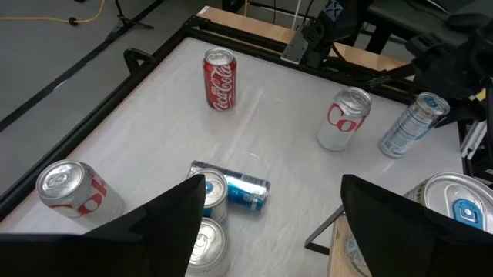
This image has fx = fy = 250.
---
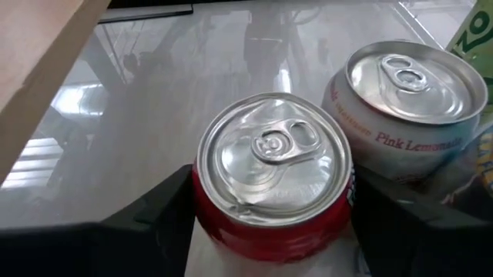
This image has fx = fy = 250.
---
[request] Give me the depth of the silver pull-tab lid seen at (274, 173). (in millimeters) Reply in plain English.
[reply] It's 83 mm away.
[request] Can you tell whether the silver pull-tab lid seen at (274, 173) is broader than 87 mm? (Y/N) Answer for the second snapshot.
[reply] N
